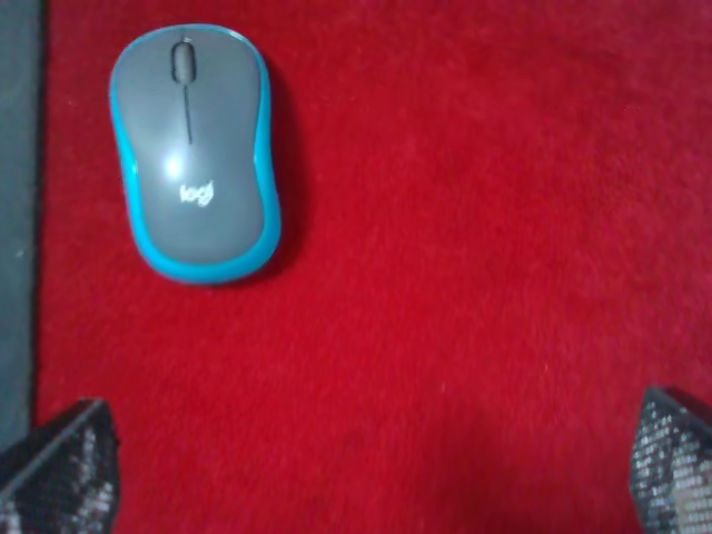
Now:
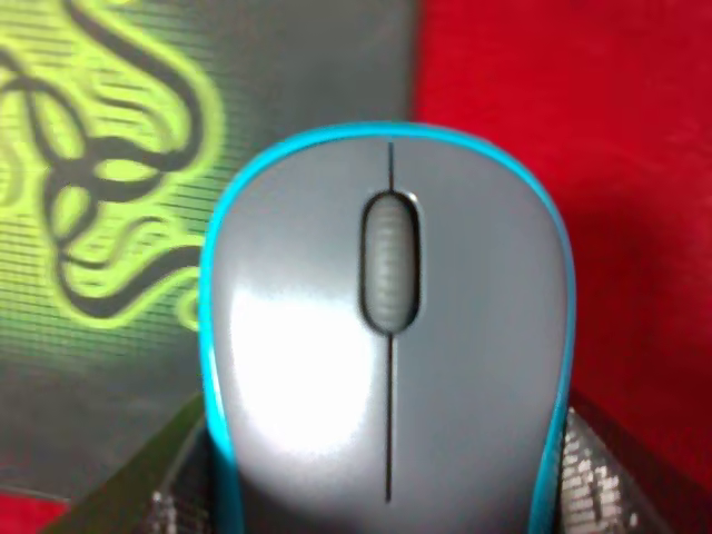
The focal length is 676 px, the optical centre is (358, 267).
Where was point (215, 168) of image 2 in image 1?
out of view
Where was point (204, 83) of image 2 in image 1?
out of view
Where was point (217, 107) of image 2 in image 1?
out of view
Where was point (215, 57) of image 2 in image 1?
out of view
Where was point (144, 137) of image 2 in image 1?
out of view
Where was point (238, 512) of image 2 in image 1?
moved
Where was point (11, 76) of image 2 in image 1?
out of view
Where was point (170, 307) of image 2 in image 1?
out of view
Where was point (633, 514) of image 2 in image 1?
on the gripper
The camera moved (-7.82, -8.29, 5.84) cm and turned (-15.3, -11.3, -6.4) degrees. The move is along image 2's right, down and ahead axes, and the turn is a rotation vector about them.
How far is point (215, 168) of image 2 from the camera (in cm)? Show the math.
Match in image 1: out of view, so can't triangulate
Estimated depth ≈ 21.1 cm
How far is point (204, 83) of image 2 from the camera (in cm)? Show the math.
Match in image 1: out of view, so can't triangulate
Estimated depth ≈ 20.5 cm
